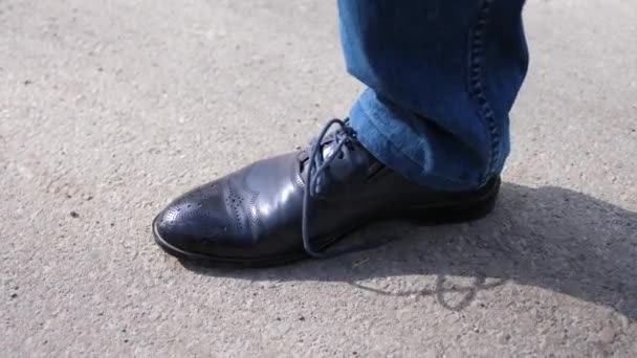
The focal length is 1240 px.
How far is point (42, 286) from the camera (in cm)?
103.9
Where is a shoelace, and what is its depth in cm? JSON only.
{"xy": [316, 177], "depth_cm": 102.3}
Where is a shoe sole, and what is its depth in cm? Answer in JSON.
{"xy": [413, 216], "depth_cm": 107.5}
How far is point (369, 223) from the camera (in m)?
1.07
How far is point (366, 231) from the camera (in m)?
1.08
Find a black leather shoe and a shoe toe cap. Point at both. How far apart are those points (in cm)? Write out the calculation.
Black leather shoe: pixel (304, 204), depth: about 103.1 cm
Shoe toe cap: pixel (192, 224), depth: about 104.3 cm
Offset in the image plane: about 9.6 cm
Depth offset = 104.3 - 103.1 = 1.2 cm
Total distance = sqrt(offset in the image plane^2 + depth offset^2) = sqrt(9.6^2 + 1.2^2) = 9.7 cm
